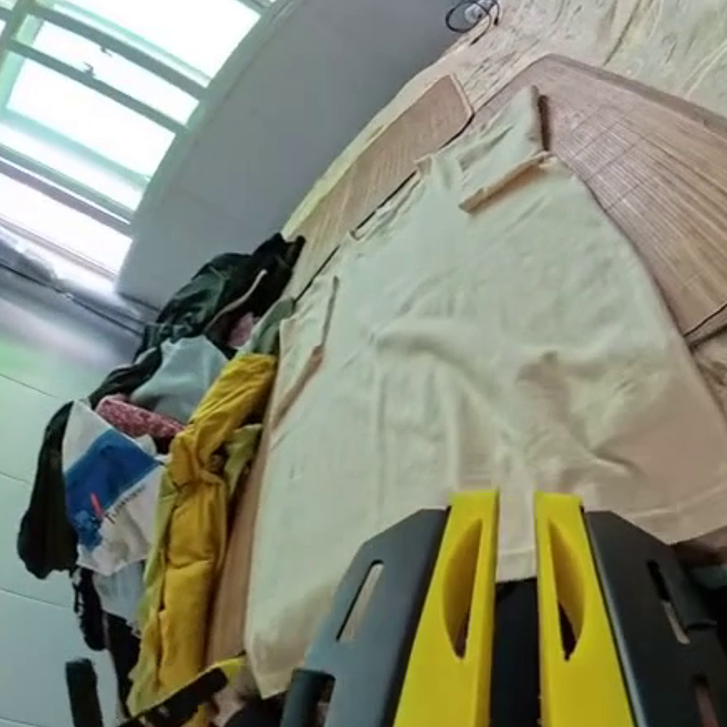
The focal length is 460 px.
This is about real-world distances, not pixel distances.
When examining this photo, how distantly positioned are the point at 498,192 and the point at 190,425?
77.7 cm

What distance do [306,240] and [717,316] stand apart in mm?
1478

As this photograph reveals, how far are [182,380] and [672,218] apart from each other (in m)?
1.156

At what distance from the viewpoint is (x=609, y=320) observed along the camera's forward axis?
1.090 ft

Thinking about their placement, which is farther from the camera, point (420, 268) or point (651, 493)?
point (420, 268)

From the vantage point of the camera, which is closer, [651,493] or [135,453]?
[651,493]

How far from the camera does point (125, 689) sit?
1.217 metres

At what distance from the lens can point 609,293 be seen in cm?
34.9

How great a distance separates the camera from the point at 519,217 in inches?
20.88

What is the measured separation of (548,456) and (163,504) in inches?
35.34

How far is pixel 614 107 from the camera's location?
52.3 centimetres

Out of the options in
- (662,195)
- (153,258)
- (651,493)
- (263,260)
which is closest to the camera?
(651,493)

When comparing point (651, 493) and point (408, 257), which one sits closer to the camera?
point (651, 493)

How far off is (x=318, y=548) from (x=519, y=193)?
0.500 m

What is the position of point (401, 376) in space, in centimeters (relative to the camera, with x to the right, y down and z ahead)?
(4.4, 1.5, 55.1)

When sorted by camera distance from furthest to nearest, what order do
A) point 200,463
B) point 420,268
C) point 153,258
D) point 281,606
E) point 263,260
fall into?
1. point 153,258
2. point 263,260
3. point 200,463
4. point 420,268
5. point 281,606

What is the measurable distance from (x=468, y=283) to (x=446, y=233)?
0.177 m

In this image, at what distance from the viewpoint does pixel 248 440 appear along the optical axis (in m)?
0.978

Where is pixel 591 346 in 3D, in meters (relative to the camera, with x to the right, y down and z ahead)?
(0.172, -0.020, 0.333)

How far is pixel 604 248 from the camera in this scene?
1.256 ft

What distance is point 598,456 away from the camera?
0.282 meters

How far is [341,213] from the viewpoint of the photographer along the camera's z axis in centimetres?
136.9

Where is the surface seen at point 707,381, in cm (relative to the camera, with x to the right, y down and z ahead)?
(21.1, -0.1, 23.9)
